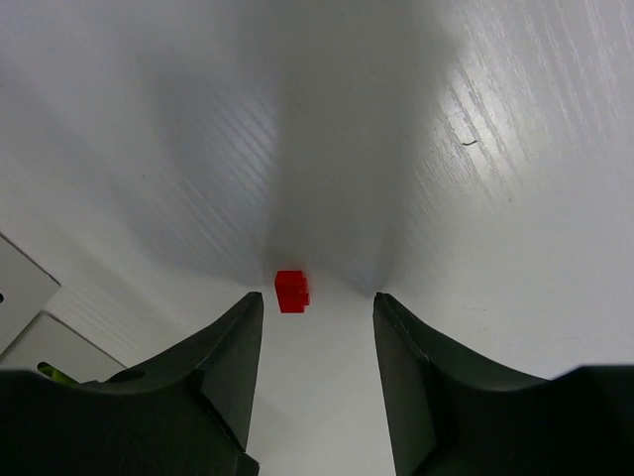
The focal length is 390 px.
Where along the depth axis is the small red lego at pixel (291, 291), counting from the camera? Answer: The depth is 15 centimetres.
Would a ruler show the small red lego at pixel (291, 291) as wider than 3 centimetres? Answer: no
